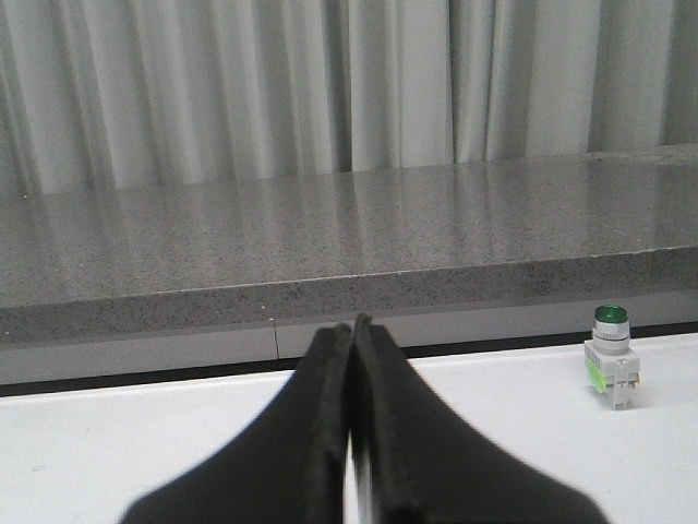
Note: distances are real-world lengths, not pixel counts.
distance from the spot at column 123, row 300 to the spot at column 380, row 471: 50 centimeters
3D distance between the spot at column 286, row 242 and the spot at column 289, row 35: 58 centimeters
sensor-to-spot at column 123, row 300 distance: 52 centimeters
the spot at column 286, row 242 camera distance: 65 centimeters
the spot at column 614, row 129 z-depth: 119 centimeters
the spot at column 185, row 54 depth (from camera): 104 centimeters
